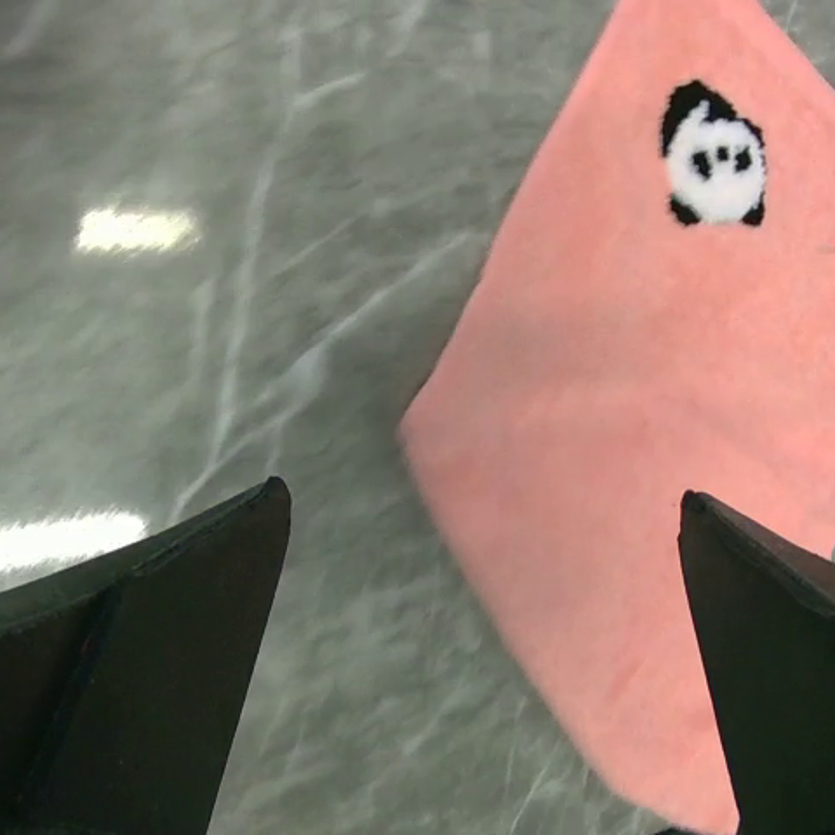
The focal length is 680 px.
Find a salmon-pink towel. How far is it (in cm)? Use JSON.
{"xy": [703, 312], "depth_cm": 31.4}
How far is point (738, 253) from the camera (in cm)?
31.9
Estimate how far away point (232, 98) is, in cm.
23.2
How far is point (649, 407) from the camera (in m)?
0.314
